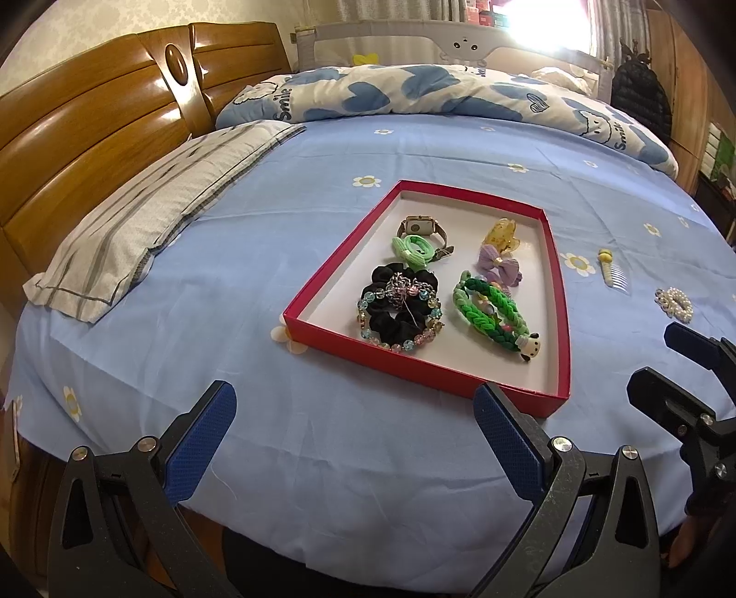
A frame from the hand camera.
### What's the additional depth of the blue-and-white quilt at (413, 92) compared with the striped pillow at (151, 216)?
roughly 0.360 m

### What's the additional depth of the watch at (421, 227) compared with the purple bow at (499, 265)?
roughly 0.066 m

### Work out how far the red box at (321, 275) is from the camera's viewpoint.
roughly 0.246 m

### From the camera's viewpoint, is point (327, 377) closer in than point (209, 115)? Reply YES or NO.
YES

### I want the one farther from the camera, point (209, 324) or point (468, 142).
point (468, 142)

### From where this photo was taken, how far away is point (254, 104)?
roughly 0.724 m

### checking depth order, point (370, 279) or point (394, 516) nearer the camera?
point (394, 516)

